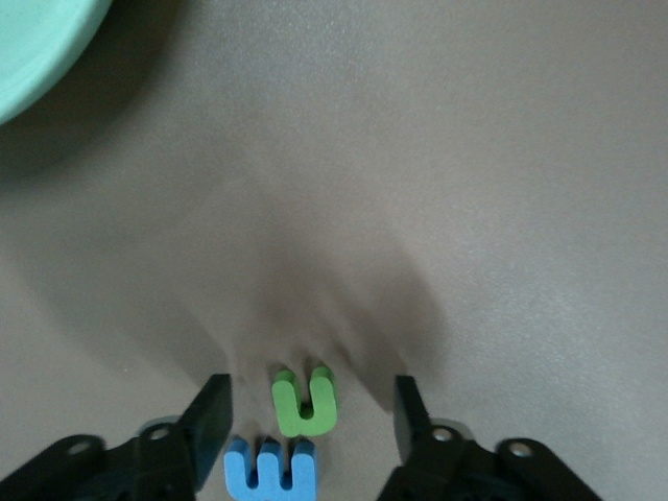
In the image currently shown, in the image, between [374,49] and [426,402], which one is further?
[426,402]

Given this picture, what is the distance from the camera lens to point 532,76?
5.09 inches

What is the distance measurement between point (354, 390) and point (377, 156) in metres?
0.089

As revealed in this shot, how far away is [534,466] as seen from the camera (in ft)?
0.321

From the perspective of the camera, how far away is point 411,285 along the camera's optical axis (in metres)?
0.146

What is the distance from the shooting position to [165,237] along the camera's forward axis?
0.488 ft

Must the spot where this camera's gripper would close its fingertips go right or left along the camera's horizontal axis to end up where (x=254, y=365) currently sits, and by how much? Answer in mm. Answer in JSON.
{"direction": "left", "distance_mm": 22}

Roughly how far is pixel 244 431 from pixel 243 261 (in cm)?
7.1

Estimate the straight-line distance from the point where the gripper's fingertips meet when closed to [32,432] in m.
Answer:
0.120

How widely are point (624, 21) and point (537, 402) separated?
132 mm

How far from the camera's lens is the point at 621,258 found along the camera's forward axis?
0.455ft

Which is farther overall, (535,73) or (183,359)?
(183,359)

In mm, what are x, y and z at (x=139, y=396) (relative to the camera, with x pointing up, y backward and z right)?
(-57, -163, -81)

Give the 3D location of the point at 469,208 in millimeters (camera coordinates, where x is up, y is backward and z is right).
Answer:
(16, -139, 45)

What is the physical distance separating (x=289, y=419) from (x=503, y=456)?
0.265 feet

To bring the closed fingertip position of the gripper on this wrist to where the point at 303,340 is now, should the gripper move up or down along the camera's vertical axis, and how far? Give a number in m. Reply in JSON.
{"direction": "up", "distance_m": 0.030}

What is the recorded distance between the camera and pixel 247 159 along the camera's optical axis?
0.141m

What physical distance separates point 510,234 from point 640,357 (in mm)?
67

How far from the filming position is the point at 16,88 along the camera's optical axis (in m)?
0.112

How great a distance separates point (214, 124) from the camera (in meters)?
0.139

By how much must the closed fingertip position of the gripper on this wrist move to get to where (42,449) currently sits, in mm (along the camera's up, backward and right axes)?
(-21, -8, -116)

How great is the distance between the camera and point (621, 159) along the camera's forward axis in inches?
5.21

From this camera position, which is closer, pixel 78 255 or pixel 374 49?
pixel 374 49

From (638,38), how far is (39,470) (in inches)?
8.06

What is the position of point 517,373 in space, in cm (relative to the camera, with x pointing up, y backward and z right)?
(-4.4, -15.0, 6.7)
